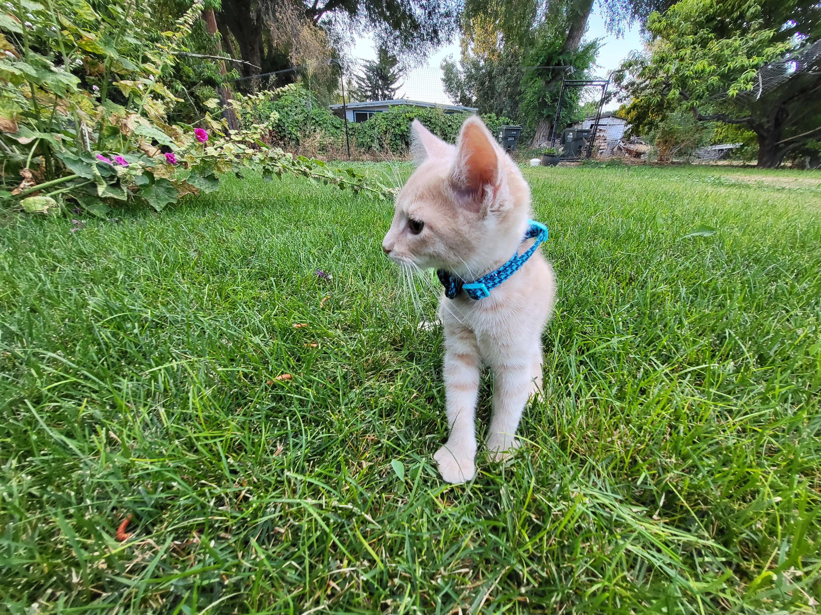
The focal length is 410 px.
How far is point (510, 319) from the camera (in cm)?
28.8
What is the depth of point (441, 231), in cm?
28.2
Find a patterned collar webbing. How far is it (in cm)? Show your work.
Position in the image: (495, 275)
Opposite edges: (447, 298), (547, 235)
Span in the image = √((547 − 447)² + (298 − 235)²) = 118 px
Real span ≈ 8.4 cm
Depth = focal length × real span / span in the image = 410 × 8.4 / 118 = 29.2 cm
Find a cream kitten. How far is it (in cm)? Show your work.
Position in the image: (470, 246)
Opposite edges: (466, 121), (498, 458)
Span in the image = √((498 − 466)² + (458 − 121)²) = 339 px
Real span ≈ 23.9 cm
Depth = focal length × real span / span in the image = 410 × 23.9 / 339 = 28.9 cm
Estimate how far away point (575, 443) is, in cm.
26.3
